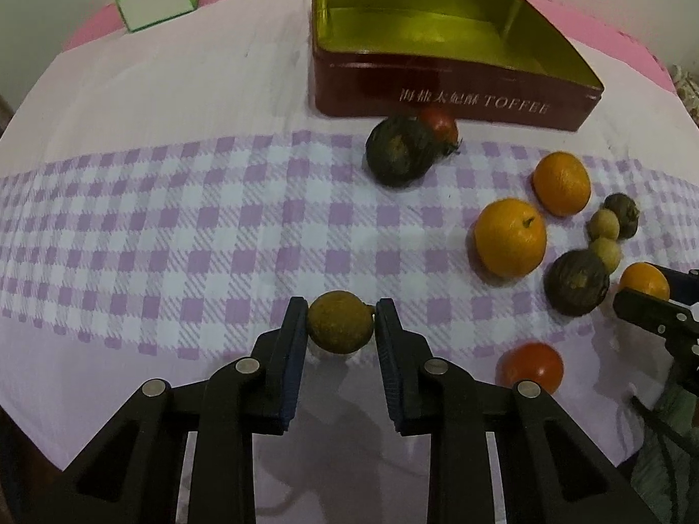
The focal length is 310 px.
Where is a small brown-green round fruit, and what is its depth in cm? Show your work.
Pixel: (340, 322)
Edge pixels: (338, 354), (342, 290)
Size in pixels = √((342 − 338)² + (354 − 290)²) = 64 px
Real size ≈ 2.4 cm
Distance from the camera = focal length × real size / size in pixels = 310 × 2.4 / 64 = 11.6 cm
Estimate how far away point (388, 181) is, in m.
0.169
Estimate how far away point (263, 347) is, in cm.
8.9
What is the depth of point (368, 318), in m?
0.111
